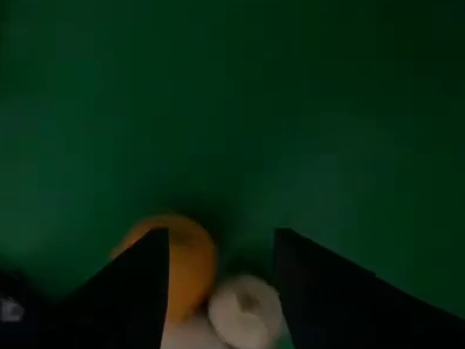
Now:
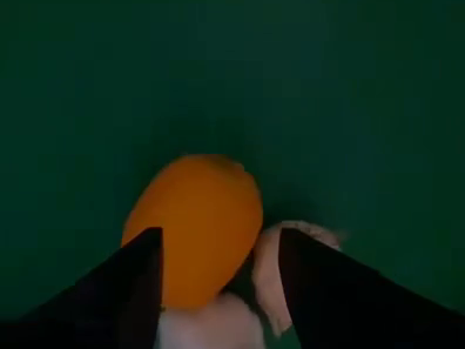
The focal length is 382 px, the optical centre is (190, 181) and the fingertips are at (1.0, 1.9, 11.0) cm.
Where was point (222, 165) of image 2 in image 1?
[179, 238]
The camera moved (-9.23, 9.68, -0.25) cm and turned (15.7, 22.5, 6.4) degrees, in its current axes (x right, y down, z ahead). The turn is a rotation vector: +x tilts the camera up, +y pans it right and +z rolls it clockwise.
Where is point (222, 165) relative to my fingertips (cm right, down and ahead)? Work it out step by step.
Same point in image 1: (179, 238)
Lens distortion: small
With the camera's turn undone = (179, 238) rotated by (-15.7, -22.5, -6.4) degrees = (24, 376)
Parallax in y = 376 - 165 = 211 px
Pixels from centre = 376 - 181 = 195 px
Depth = (focal length * move down - pixels from centre * move ahead) / parallax = (382 * 9.68 - 195 * (-0.25)) / 211 = (3697.76 - (-48.75)) / 211 = 3746.51 / 211 = 17.8 cm
Right of the camera = (x - centre x) * depth / focal length = (222 - 190) * 17.8 / 382 = 1.5 cm
Down from the camera = (y - centre y) * depth / focal length = (165 - 181) * 17.8 / 382 = -0.7 cm
From the fingertips = (right, down, depth) - fingertips = (1.5, -0.7, 17.8) - (1.0, 1.9, 11.0) = (0.5, -2.6, 6.8) cm
If I closed now, would that point be between the fingertips? no
